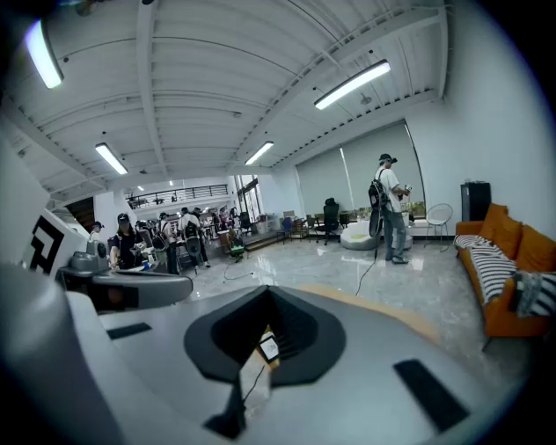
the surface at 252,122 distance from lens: 2094 mm
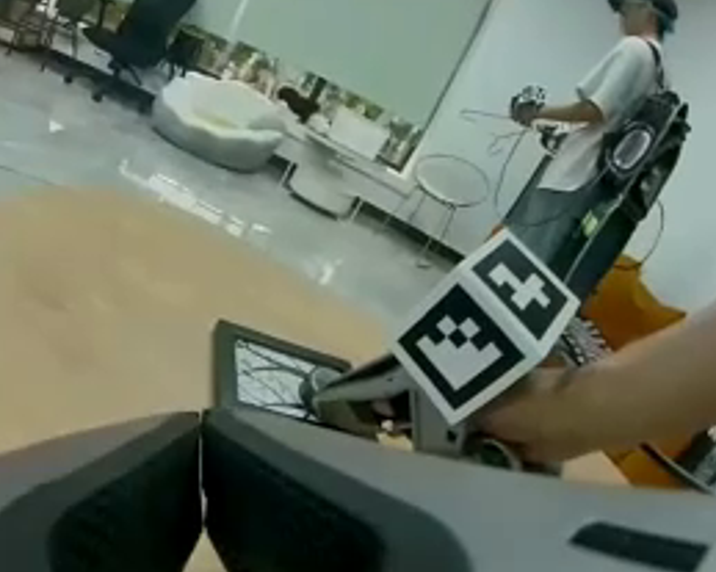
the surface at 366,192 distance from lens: 3236 mm
